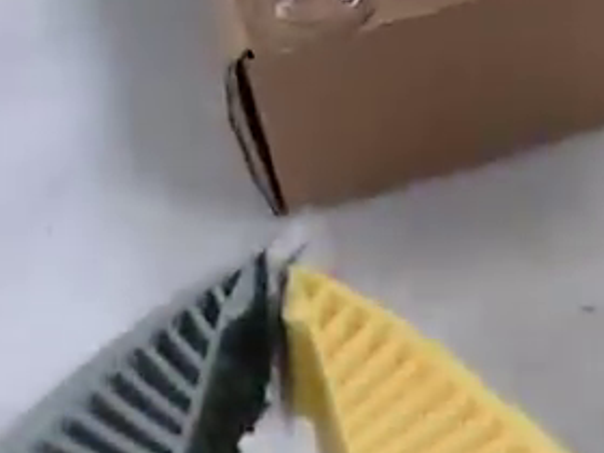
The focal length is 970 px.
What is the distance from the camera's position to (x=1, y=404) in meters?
0.243

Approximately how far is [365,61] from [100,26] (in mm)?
128

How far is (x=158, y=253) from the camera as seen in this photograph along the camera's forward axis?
0.854ft

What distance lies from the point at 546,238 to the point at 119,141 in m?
0.126

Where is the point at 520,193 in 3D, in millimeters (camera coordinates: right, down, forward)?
(58, -9, 255)

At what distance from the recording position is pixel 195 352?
11.5cm

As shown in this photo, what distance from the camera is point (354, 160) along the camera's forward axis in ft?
0.813

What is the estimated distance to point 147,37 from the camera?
31.1 centimetres

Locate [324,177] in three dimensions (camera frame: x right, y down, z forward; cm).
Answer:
(0.6, -1.2, 25.0)

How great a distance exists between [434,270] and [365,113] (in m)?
0.045

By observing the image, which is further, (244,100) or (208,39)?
(208,39)

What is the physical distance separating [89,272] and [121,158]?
0.039 metres

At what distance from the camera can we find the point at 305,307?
0.124m

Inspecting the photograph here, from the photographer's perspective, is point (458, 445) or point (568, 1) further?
point (568, 1)

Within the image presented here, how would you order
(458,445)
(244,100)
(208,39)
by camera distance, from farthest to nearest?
(208,39), (244,100), (458,445)

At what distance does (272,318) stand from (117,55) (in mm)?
199

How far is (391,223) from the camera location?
0.840 feet

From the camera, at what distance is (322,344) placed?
4.63 inches

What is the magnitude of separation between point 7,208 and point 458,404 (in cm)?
20.1

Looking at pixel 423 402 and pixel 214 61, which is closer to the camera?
pixel 423 402

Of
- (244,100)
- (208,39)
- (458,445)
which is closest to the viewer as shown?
(458,445)

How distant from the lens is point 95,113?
29.5cm

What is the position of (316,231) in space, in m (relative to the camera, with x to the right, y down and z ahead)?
(0.004, 0.001, 0.258)
